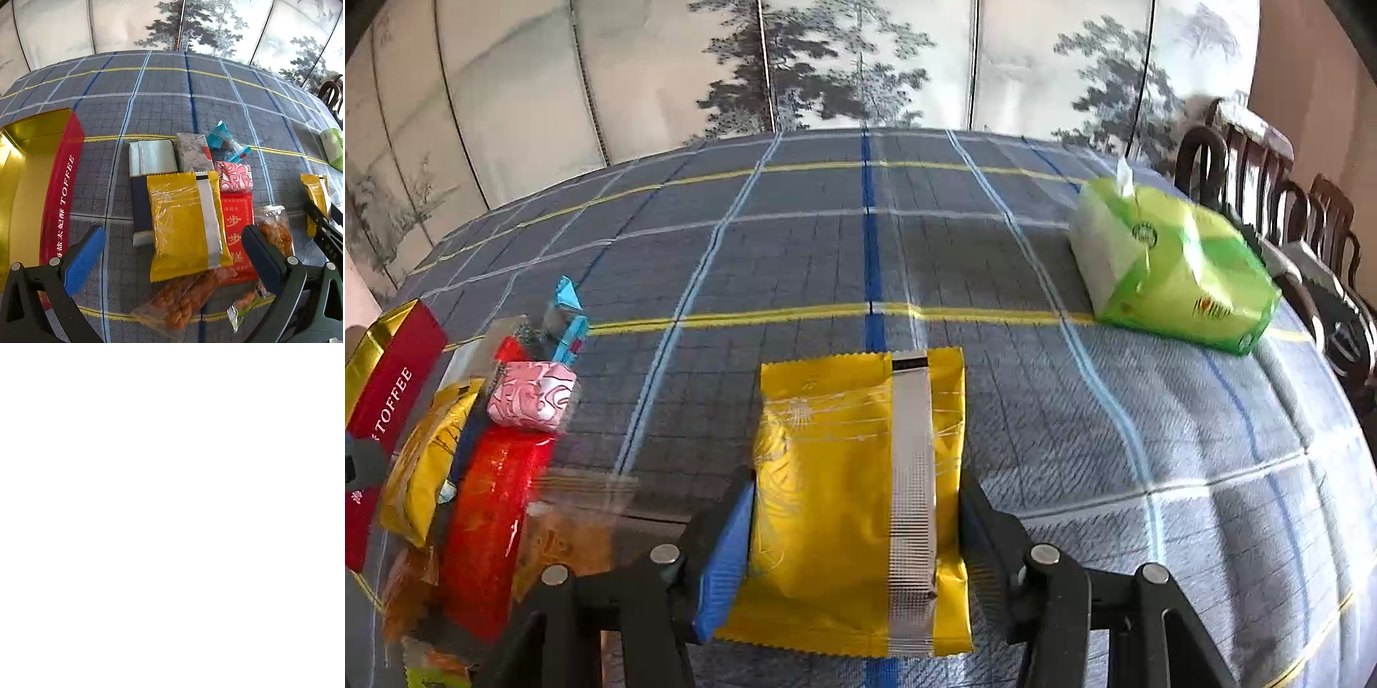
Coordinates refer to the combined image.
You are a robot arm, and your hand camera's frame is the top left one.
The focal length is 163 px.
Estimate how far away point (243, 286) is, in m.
0.141
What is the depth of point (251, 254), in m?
0.084
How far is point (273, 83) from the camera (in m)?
0.367
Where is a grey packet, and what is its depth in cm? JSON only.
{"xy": [194, 152], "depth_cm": 17.9}
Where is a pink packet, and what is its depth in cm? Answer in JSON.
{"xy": [234, 175], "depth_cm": 17.3}
